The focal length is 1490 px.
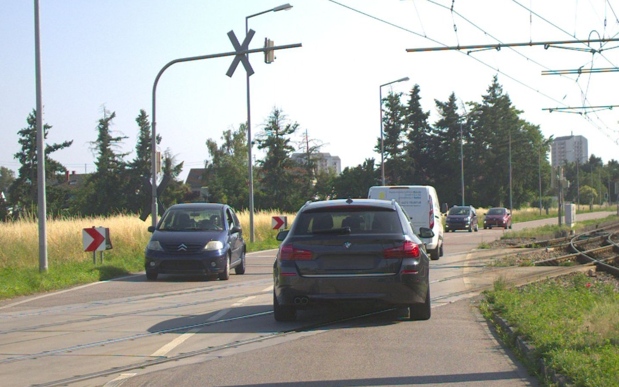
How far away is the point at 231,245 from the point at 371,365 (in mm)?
17111

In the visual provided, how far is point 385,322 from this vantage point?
1721 centimetres

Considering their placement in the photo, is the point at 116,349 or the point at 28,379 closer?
the point at 28,379

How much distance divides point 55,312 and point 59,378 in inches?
336

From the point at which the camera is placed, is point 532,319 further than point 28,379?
Yes

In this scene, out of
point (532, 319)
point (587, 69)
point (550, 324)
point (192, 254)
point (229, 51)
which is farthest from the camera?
point (587, 69)

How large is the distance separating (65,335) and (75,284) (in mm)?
10389

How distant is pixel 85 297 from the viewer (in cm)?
2331

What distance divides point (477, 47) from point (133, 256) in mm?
11406

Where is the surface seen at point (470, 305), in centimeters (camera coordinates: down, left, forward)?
(153, -221, 2046)

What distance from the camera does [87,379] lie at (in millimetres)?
11826

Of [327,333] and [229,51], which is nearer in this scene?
[327,333]

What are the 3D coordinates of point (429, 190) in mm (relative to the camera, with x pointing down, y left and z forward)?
(-83, -3066, 38210)

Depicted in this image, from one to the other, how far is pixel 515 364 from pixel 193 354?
3.04 metres

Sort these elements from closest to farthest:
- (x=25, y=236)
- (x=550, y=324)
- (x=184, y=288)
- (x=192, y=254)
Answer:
(x=550, y=324) → (x=184, y=288) → (x=192, y=254) → (x=25, y=236)

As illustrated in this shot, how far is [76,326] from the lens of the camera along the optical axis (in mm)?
17621

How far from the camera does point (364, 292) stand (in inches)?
645

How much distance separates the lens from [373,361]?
13269 mm

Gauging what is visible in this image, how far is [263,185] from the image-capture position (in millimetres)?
53739

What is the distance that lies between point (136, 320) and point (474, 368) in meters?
6.51

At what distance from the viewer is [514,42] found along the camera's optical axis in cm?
4093

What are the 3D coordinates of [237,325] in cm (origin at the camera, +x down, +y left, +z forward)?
(152, 83, 1715)

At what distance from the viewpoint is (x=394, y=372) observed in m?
12.3
